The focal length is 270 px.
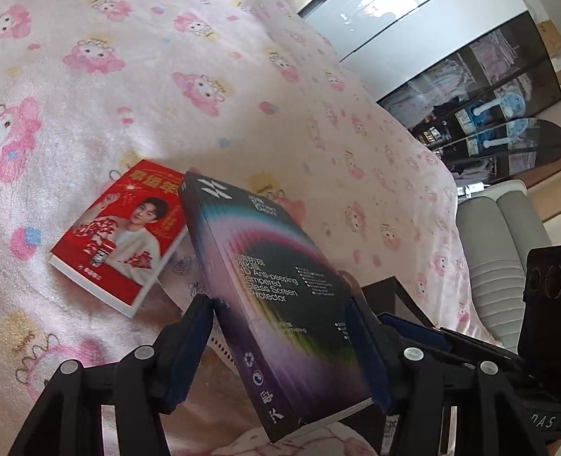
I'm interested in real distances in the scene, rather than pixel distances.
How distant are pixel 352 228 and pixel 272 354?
1.363ft

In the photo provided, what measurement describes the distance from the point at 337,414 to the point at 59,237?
0.697ft

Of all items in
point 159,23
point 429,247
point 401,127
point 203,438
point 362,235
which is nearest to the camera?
point 203,438

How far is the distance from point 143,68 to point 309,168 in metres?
0.294

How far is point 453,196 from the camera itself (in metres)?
1.067

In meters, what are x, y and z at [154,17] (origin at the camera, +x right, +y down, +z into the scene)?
(-0.212, -0.358, 0.320)

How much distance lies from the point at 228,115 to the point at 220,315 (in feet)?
1.001

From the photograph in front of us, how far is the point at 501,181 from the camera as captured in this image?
1176mm

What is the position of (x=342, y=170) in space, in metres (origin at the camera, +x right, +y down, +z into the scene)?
(0.128, -0.120, 0.547)

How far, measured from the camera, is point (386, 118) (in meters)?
0.988

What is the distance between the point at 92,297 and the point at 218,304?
0.122 m

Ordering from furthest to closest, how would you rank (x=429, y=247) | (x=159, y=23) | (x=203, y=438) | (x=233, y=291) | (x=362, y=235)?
1. (x=429, y=247)
2. (x=362, y=235)
3. (x=159, y=23)
4. (x=203, y=438)
5. (x=233, y=291)

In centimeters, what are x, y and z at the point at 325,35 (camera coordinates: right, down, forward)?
(30.2, -126.1, 145.0)

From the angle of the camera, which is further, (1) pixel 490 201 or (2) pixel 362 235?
(1) pixel 490 201

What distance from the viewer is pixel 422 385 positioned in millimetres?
61

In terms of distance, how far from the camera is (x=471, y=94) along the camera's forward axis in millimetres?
1449

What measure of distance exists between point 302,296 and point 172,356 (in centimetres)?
6.7

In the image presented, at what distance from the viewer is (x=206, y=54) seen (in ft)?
1.187

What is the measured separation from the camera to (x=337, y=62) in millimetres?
815

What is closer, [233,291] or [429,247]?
[233,291]

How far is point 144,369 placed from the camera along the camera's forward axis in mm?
66

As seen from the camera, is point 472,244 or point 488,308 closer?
point 488,308

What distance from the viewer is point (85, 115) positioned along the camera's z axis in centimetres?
20.0
